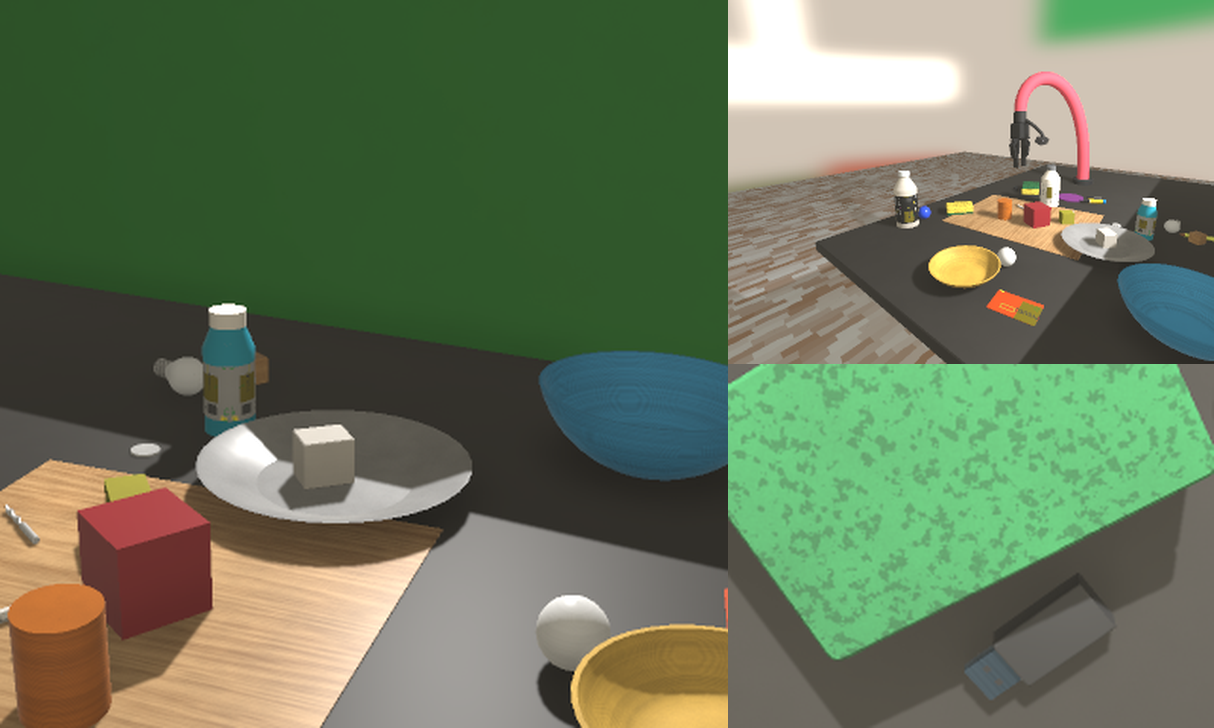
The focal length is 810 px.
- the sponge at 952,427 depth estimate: 7.0 inches.
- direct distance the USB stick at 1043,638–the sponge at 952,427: 2.6 inches.
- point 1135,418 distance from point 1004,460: 1.2 inches.
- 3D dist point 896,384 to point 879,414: 0.3 inches.
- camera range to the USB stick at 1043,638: 8.5 inches.
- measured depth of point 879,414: 7.0 inches.
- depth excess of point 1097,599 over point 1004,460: 1.4 inches.
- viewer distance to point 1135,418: 6.9 inches.
